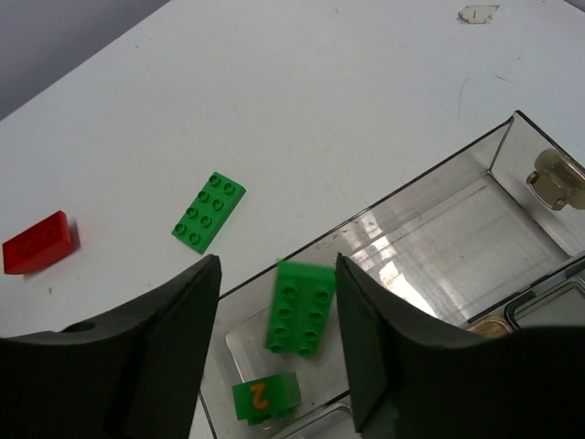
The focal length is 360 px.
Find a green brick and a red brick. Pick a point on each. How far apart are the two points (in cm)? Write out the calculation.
Green brick: pixel (302, 305), depth ≈ 20.7 cm
Red brick: pixel (37, 242), depth ≈ 31.0 cm
Gap in the image plane ≈ 23.2 cm
Depth gap = 31.0 - 20.7 = 10.3 cm
Distance = √(gap in the image plane² + depth gap²) = √(23.2² + 10.3²) = 25.4 cm
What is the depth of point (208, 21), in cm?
38.8
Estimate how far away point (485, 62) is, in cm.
28.0
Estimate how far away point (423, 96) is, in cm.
28.5
